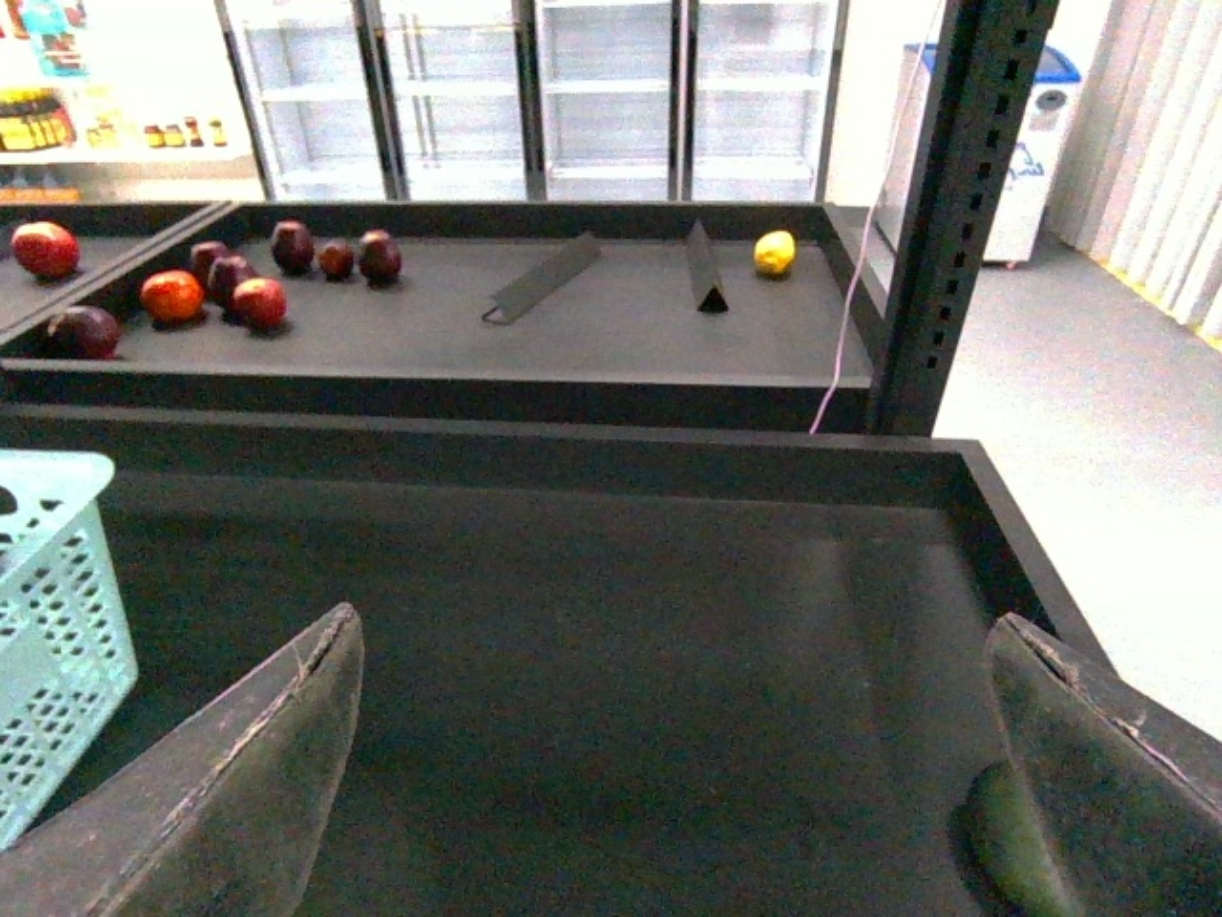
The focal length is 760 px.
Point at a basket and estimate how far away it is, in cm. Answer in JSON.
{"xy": [65, 644], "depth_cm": 49.4}
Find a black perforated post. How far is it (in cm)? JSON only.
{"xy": [990, 42], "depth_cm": 56.8}
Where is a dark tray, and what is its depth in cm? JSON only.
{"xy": [676, 679], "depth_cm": 59.8}
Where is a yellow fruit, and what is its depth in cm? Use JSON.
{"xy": [774, 249], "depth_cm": 129.2}
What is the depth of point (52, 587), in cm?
48.6
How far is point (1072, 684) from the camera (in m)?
0.083
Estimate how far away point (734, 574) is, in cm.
69.7
